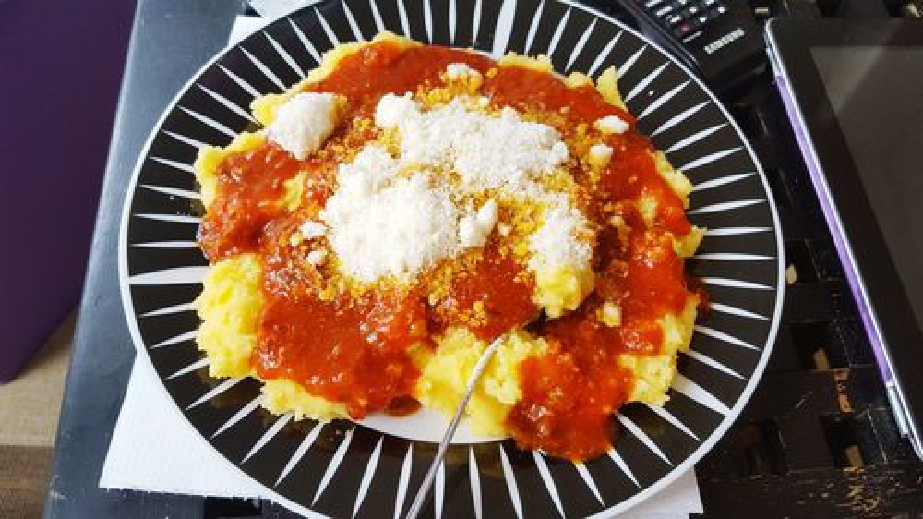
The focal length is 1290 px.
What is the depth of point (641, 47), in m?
0.58
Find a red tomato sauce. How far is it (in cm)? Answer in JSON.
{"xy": [495, 283], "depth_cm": 50.5}
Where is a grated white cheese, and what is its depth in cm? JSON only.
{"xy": [438, 204], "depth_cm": 51.2}
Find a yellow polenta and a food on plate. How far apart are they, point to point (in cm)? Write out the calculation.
Yellow polenta: at (456, 344), depth ≈ 49.9 cm
Food on plate: at (447, 244), depth ≈ 50.6 cm
Offset in the image plane ≈ 3.9 cm
Depth offset = 50.6 - 49.9 = 0.7 cm
Distance = sqrt(offset in the image plane^2 + depth offset^2) = sqrt(3.9^2 + 0.7^2) = 4.0 cm
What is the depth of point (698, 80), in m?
0.57
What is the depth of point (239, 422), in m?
0.48
